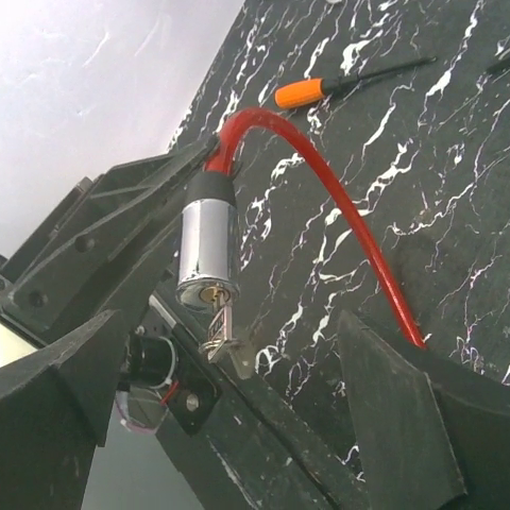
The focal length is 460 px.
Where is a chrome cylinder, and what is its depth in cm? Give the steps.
Pixel: (209, 239)
Opposite edges: (180, 255), (238, 255)
Apparent size = 238 - 180 = 58 px
True size ≈ 2.2 cm
Distance = focal length * true size / apparent size = 460 * 2.2 / 58 = 17.4 cm
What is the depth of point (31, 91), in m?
0.650
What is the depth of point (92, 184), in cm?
26.0
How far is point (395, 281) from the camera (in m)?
0.417
